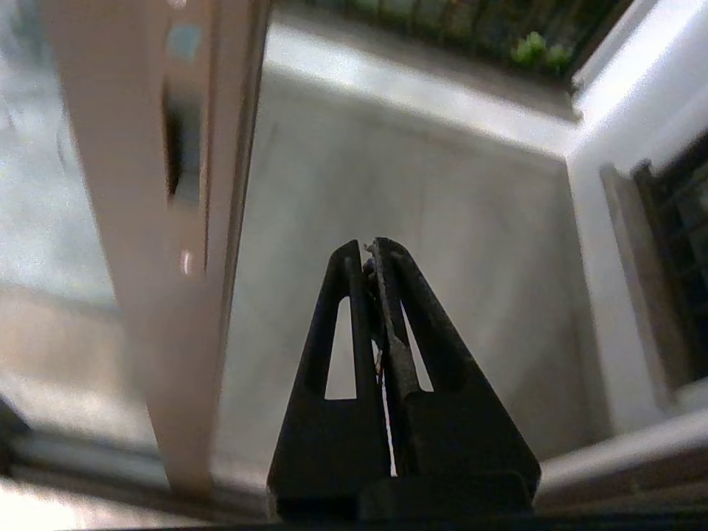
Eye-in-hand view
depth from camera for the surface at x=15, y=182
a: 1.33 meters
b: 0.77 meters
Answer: a
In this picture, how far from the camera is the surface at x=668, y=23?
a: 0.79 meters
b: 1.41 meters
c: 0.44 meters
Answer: b
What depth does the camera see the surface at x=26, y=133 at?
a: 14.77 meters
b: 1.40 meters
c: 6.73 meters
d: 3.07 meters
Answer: b
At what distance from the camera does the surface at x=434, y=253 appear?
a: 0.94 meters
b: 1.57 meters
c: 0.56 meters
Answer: b
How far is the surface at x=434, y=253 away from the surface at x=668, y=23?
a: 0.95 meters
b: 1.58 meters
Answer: a
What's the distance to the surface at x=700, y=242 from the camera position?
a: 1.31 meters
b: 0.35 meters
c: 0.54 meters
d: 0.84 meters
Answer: a
